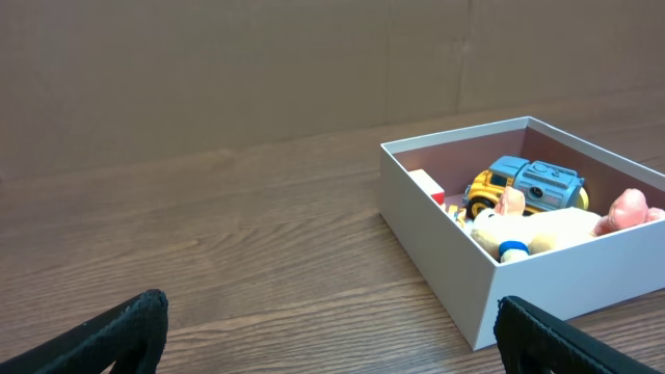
the surface at (352, 352) vs the surface at (365, 98) closest: The surface at (352, 352).
the surface at (370, 103) camera distance: 611 millimetres.
distance camera to the surface at (24, 298): 333 millimetres.
the surface at (537, 320) compared to the surface at (351, 126), nearer: The surface at (537, 320).
estimated depth of the surface at (125, 124): 543 millimetres.
